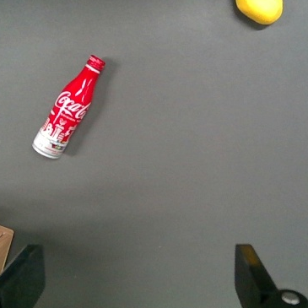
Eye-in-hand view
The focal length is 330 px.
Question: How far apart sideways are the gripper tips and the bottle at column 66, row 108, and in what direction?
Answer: 14.3 cm to the left.

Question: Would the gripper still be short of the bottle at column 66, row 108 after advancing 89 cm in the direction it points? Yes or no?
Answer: No.

